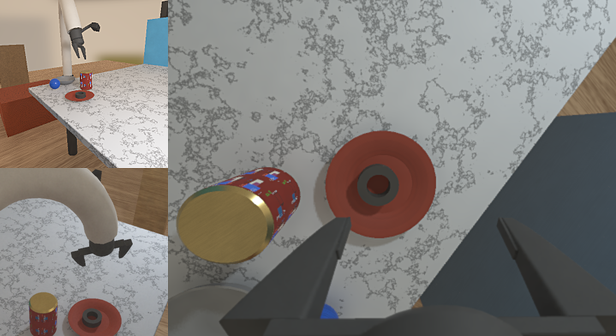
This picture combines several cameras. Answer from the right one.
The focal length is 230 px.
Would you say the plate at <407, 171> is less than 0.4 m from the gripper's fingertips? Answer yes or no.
yes
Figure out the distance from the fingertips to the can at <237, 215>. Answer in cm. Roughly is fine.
Distance is 17 cm.
